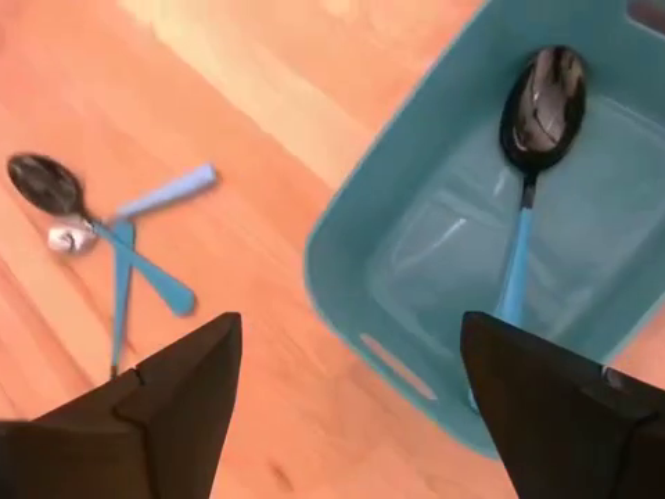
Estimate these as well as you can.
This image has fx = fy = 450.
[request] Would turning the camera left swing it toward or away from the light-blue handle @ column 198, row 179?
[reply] toward
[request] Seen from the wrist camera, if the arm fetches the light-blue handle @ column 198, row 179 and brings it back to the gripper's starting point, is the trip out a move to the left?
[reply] yes
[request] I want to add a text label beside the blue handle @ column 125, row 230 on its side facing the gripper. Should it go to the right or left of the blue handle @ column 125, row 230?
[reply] right
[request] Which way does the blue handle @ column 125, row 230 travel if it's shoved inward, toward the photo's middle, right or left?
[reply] right
